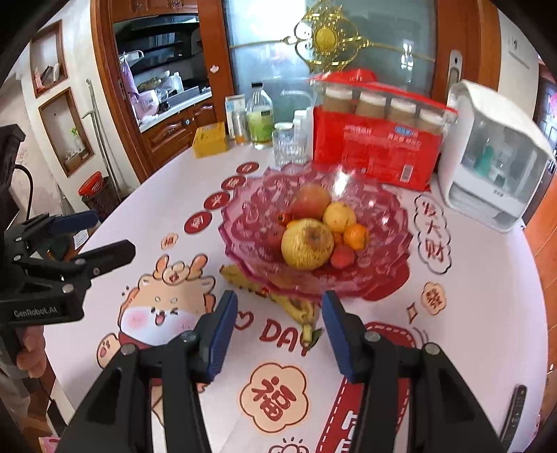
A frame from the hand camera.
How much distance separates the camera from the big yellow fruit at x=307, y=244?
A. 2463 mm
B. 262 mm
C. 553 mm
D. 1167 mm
B. 262 mm
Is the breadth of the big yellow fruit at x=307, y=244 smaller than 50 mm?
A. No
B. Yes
A. No
